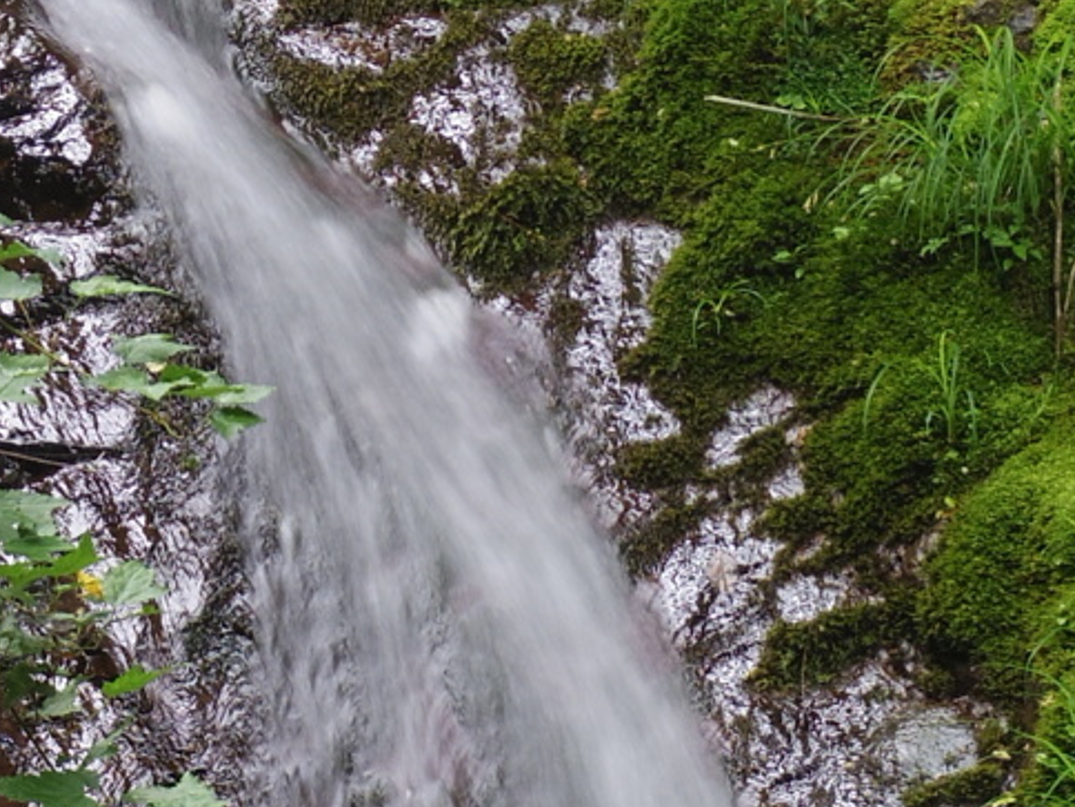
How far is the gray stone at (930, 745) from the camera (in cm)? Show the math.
Endpoints: (884, 747), (977, 747)
Actual size ≈ 18.8 cm
Size in the image = 977 − 884 = 93 px
Focal length ≈ 2420 px
Distance from the camera = focal length × actual size ÷ size in the image = 2420 × 18.8 ÷ 93 = 489.2 cm
